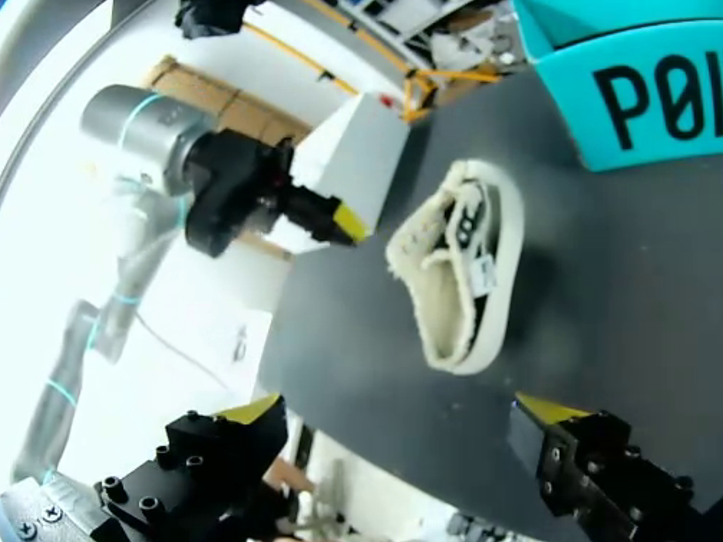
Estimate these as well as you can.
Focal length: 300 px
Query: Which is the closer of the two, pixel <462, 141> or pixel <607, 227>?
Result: pixel <607, 227>
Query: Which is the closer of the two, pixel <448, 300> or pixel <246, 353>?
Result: pixel <448, 300>
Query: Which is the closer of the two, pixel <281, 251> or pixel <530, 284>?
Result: pixel <530, 284>
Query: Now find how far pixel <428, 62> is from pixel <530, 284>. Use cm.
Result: 251.0 centimeters
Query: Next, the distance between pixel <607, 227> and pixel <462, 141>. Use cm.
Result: 31.2 centimeters
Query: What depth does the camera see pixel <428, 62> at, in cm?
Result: 204.7 centimeters
